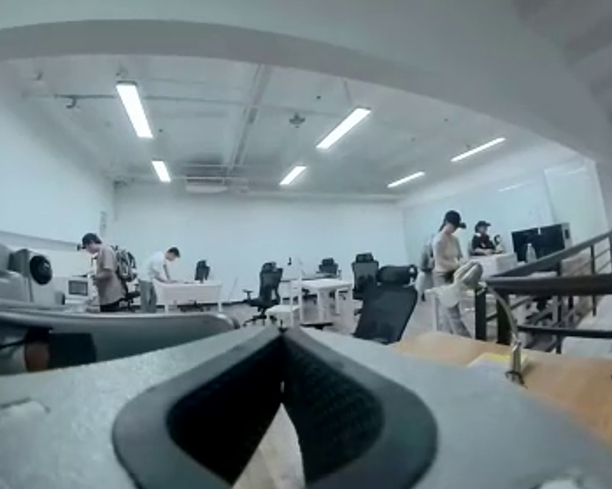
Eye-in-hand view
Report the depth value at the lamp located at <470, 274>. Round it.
Around 57 centimeters.
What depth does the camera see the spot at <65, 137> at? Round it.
Around 301 centimeters.
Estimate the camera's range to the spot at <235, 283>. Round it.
Around 591 centimeters.
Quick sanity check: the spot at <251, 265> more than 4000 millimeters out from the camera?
Yep.
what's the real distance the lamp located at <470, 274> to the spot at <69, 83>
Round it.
Around 408 centimeters.
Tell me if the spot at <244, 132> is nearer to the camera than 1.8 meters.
Nope.
